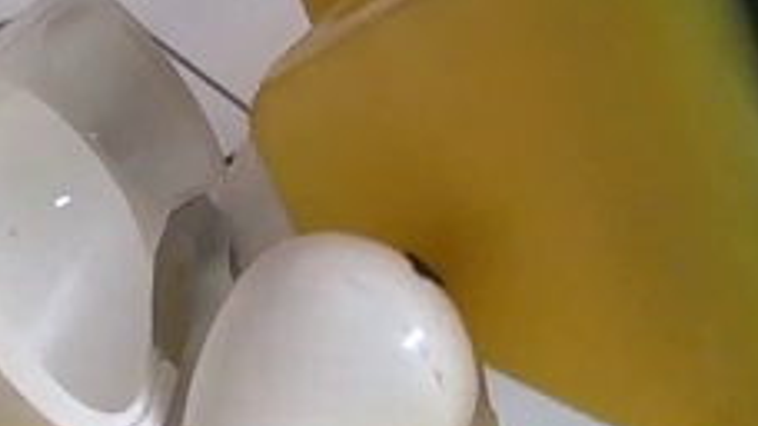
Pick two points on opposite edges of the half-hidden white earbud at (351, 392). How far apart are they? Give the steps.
True size ≈ 1.5 cm
Opposite edges: (194, 367), (473, 413)
Size in the image = √((473 - 194)² + (413 - 367)²) = 283 px
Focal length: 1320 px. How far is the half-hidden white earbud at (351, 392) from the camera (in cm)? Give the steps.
Depth = focal length × true size / size in the image = 1320 × 1.5 / 283 = 7.0 cm
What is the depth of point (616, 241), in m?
0.063
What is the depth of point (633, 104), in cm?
5.8
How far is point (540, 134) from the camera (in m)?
0.064
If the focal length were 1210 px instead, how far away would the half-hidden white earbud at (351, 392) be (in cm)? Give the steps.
Depth = focal length × true size / size in the image = 1210 × 1.5 / 283 = 6.4 cm
